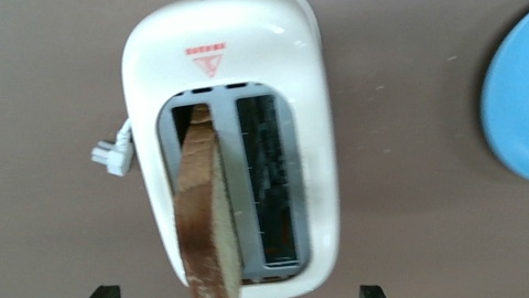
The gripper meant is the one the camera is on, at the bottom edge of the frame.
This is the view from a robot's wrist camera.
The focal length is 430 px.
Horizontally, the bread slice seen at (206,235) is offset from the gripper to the left.
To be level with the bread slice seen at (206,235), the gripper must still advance 5.4 cm.
